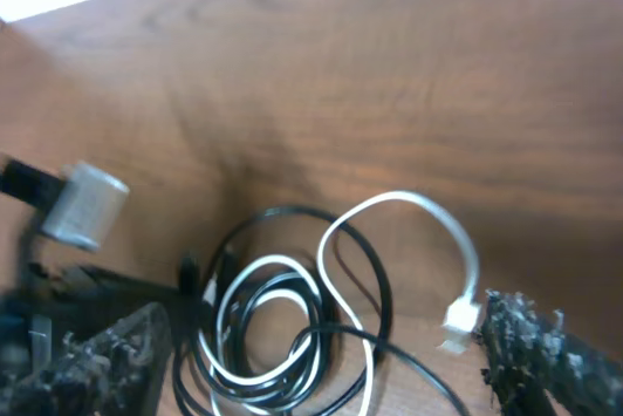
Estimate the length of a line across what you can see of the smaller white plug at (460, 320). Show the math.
Physical span ≈ 3.1 cm
Edge pixels: (451, 352), (467, 299)
Apparent span = √((467 - 451)² + (352 - 299)²) = 55 px
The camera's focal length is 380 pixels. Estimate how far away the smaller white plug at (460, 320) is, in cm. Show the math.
Depth = focal length × physical span / apparent span = 380 × 3.1 / 55 = 21.4 cm
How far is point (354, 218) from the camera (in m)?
0.268
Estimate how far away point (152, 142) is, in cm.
40.3
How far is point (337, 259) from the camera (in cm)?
26.1
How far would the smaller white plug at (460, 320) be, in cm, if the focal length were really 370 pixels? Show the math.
Depth = focal length × physical span / apparent span = 370 × 3.1 / 55 = 20.9 cm
